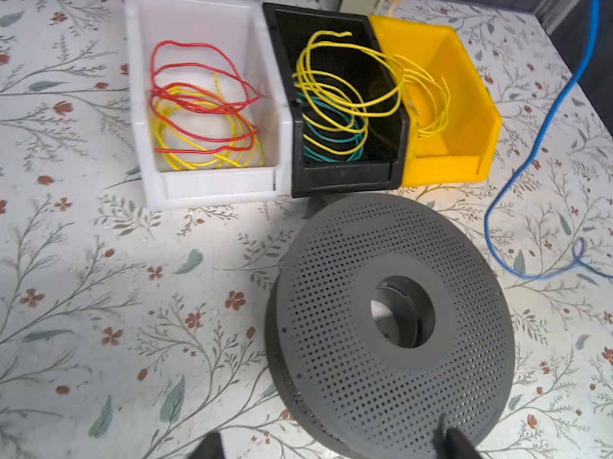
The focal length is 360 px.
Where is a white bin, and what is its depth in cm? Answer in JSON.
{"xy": [224, 23], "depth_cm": 35.4}
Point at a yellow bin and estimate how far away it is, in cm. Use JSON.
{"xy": [462, 150], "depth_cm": 44.8}
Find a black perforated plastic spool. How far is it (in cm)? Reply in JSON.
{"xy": [372, 392], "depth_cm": 24.9}
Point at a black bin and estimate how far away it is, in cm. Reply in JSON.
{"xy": [375, 172], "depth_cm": 36.7}
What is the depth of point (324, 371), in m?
0.24
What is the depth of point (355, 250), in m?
0.29
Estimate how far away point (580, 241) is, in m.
0.48
